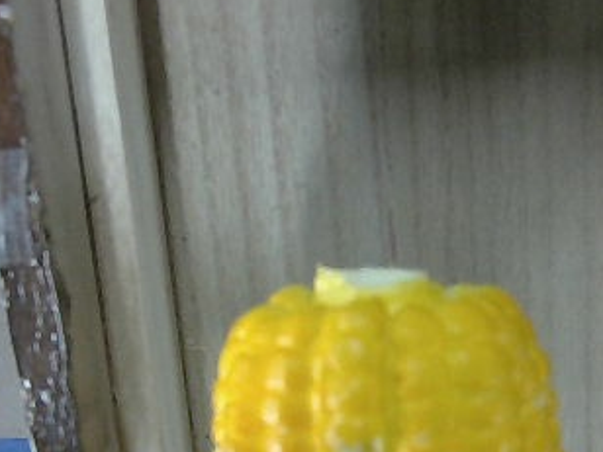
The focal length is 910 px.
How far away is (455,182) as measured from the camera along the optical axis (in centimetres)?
22.6

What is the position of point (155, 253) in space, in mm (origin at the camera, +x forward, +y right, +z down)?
(208, -33, 6)

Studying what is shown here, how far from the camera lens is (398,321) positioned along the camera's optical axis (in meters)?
0.118

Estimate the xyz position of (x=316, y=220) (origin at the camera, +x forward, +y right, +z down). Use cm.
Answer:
(22.6, 0.4, -0.1)

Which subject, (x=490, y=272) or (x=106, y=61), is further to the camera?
(x=490, y=272)

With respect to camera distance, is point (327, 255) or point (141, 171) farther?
point (327, 255)

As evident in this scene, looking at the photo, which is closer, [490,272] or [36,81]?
[36,81]

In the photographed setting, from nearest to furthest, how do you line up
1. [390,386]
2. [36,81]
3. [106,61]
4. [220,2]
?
[390,386], [36,81], [106,61], [220,2]

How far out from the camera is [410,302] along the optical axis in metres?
0.122

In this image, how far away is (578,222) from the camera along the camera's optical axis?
0.226m

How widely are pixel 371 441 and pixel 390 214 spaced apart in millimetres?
121

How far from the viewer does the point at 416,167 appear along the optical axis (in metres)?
0.225

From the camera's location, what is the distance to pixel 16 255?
15.6 cm

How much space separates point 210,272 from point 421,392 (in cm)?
12.1

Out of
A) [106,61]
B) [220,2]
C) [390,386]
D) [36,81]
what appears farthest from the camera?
[220,2]

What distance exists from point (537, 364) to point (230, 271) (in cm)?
11.7

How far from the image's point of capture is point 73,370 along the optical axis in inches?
6.32

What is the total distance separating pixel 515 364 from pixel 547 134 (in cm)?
11.8

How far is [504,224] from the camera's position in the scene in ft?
0.744

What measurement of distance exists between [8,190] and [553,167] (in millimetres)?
131

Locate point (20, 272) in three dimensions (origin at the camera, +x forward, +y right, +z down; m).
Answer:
(0.157, -0.048, 0.008)

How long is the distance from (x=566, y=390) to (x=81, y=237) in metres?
0.131

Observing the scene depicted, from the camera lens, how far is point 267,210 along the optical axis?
0.226m
